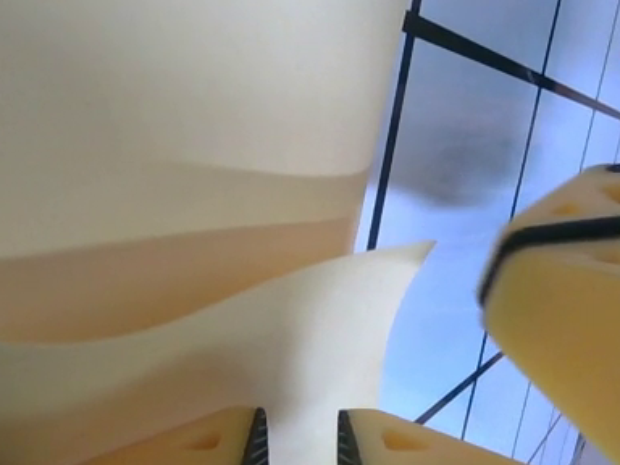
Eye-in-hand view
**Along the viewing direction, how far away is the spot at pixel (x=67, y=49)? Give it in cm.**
6.0cm

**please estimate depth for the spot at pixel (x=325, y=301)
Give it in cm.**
11.2cm

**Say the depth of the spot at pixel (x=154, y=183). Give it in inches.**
2.9in

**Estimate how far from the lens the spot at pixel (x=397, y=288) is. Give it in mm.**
140mm

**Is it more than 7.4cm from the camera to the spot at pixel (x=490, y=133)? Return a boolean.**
true

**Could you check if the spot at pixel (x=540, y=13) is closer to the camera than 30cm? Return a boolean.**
true

